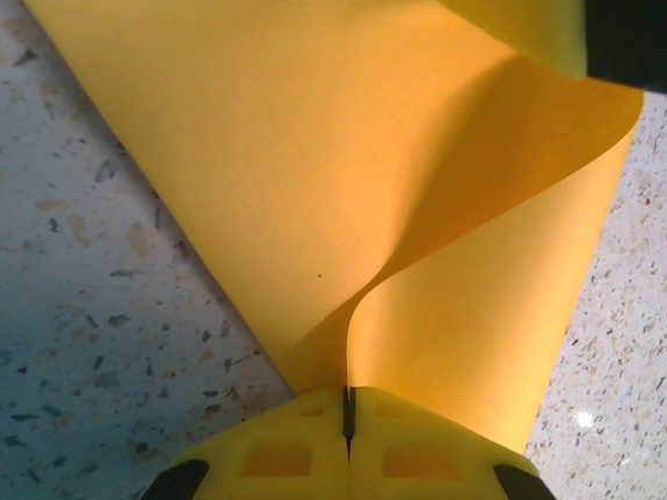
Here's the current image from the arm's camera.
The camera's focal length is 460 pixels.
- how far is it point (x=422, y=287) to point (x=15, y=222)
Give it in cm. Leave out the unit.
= 6.9
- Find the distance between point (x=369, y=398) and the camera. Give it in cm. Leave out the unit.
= 8.3
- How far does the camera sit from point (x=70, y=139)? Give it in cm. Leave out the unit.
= 6.4
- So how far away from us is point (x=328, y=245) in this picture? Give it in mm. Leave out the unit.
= 84
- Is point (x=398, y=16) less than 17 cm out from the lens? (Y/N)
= Y
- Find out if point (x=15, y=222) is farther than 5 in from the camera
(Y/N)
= N
